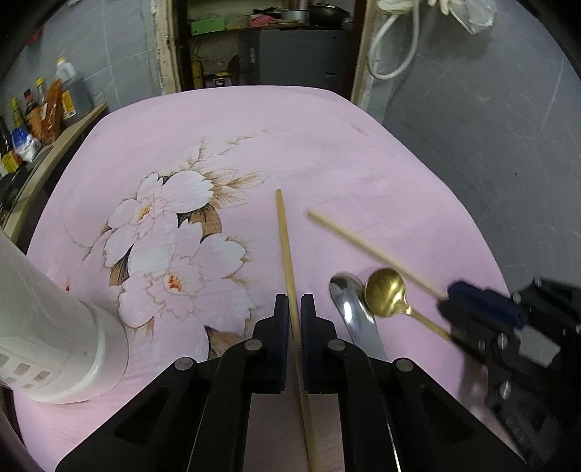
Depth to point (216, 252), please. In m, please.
0.136
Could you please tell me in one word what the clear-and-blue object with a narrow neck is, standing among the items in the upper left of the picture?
Bottle
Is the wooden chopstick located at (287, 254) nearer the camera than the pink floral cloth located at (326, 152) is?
Yep
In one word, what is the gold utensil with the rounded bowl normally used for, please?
Eating
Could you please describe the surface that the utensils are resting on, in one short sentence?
They are on a table with a pink covering decorated with white flowers.
